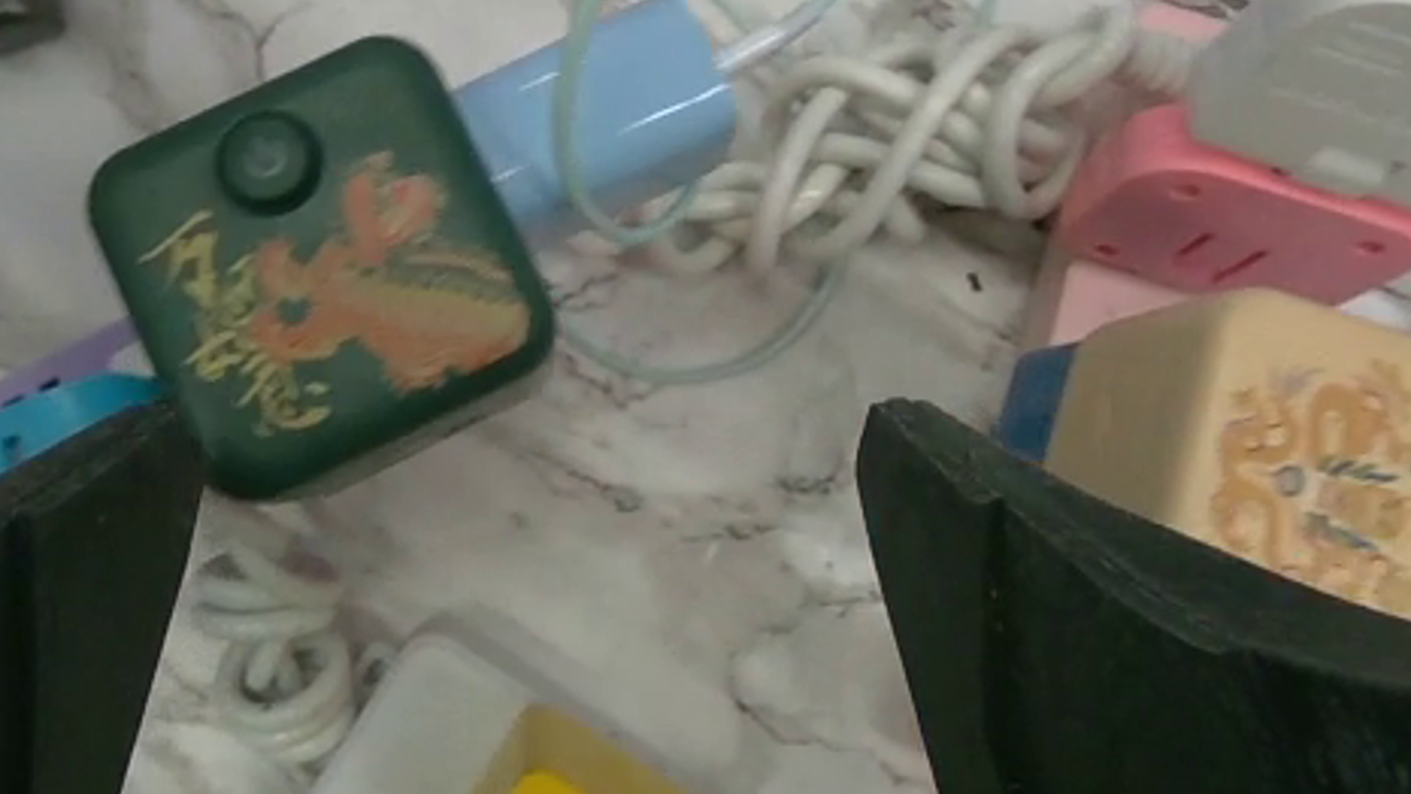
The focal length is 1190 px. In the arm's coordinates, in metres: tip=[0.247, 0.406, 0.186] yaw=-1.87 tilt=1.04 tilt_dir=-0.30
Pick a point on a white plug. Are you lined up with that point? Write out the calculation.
White plug: at (1385, 56)
Going straight down, the gripper lands at: (546, 456)
Offset right in the image ≈ 0.144 m
Offset up in the image ≈ 0.063 m
Image right, in the arm's axes = (cos(yaw), sin(yaw)) = (cos(-1.87), sin(-1.87)) = (-0.295, -0.956)
Image up, in the arm's axes = (-sin(yaw), cos(yaw)) = (0.956, -0.295)
Move = offset right × image right + offset up × image up = 0.144 × (-0.295, -0.956) + 0.063 × (0.956, -0.295) = (0.018, -0.156) m
Target = tip + move = (0.247, 0.406) + (0.018, -0.156) = (0.265, 0.250) m
Length of the move = √(0.018² + (-0.156)²) = 0.157 m
Lined up (within 0.02 m)? 0.157 ≥ 0.02, so no
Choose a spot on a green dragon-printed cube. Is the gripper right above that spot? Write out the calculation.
Green dragon-printed cube: at (325, 268)
Going straight down, the gripper lands at: (546, 456)
Offset right in the image ≈ -0.029 m
Offset up in the image ≈ 0.023 m
Image right, in the arm's axes = (cos(yaw), sin(yaw)) = (cos(-1.87), sin(-1.87)) = (-0.295, -0.956)
Image up, in the arm's axes = (-sin(yaw), cos(yaw)) = (0.956, -0.295)
Move = offset right × image right + offset up × image up = -0.029 × (-0.295, -0.956) + 0.023 × (0.956, -0.295) = (0.031, 0.021) m
Target = tip + move = (0.247, 0.406) + (0.031, 0.021) = (0.278, 0.427) m
Length of the move = √(0.031² + 0.021²) = 0.037 m
Lined up (within 0.02 m)? 0.037 ≥ 0.02, so no
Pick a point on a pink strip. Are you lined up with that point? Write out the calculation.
Pink strip: at (1203, 207)
Going straight down, the gripper lands at: (546, 456)
Offset right in the image ≈ 0.142 m
Offset up in the image ≈ 0.050 m
Image right, in the arm's axes = (cos(yaw), sin(yaw)) = (cos(-1.87), sin(-1.87)) = (-0.295, -0.956)
Image up, in the arm's axes = (-sin(yaw), cos(yaw)) = (0.956, -0.295)
Move = offset right × image right + offset up × image up = 0.142 × (-0.295, -0.956) + 0.050 × (0.956, -0.295) = (0.006, -0.151) m
Target = tip + move = (0.247, 0.406) + (0.006, -0.151) = (0.253, 0.255) m
Length of the move = √(0.006² + (-0.151)²) = 0.151 m
Lined up (within 0.02 m)? 0.151 ≥ 0.02, so no
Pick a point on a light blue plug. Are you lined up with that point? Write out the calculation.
Light blue plug: at (598, 101)
Going straight down, the gripper lands at: (546, 456)
Offset right in the image ≈ 0.010 m
Offset up in the image ≈ 0.053 m
Image right, in the arm's axes = (cos(yaw), sin(yaw)) = (cos(-1.87), sin(-1.87)) = (-0.295, -0.956)
Image up, in the arm's axes = (-sin(yaw), cos(yaw)) = (0.956, -0.295)
Move = offset right × image right + offset up × image up = 0.010 × (-0.295, -0.956) + 0.053 × (0.956, -0.295) = (0.048, -0.025) m
Target = tip + move = (0.247, 0.406) + (0.048, -0.025) = (0.295, 0.381) m
Length of the move = √(0.048² + (-0.025)²) = 0.054 m
Lined up (within 0.02 m)? 0.054 ≥ 0.02, so no
